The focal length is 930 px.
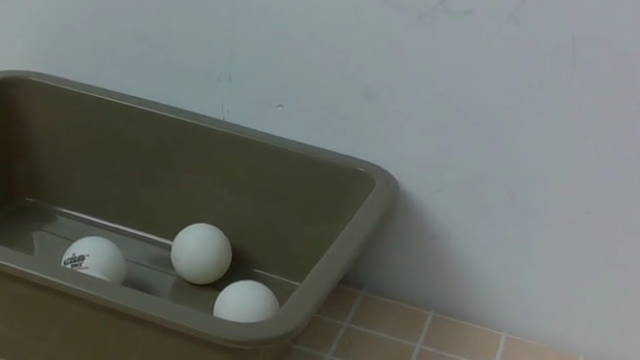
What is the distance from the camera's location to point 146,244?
2.127 ft

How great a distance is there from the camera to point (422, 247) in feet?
2.043

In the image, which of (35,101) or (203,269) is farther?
(35,101)

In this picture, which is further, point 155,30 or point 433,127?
point 155,30

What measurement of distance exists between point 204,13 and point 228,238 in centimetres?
15.0

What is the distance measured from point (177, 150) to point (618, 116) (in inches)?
10.87

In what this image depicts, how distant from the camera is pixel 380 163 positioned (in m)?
0.612

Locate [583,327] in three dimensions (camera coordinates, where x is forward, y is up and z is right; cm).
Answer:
(60.6, -9.4, 16.7)

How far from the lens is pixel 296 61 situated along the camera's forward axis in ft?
1.983

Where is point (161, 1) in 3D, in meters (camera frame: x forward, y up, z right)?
(0.621, 0.117, -0.104)

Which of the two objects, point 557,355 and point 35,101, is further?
point 35,101

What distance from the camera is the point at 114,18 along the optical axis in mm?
639

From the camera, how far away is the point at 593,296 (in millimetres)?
597

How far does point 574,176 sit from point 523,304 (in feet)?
0.310

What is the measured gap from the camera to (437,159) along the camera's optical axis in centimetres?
59.6

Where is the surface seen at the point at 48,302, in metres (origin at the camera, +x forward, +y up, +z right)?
(0.457, -0.061, -0.136)

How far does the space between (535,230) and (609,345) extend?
9.0cm

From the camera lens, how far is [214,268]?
599mm

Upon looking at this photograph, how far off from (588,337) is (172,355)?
0.291m

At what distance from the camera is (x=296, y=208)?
615mm

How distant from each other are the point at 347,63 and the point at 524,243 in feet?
0.519
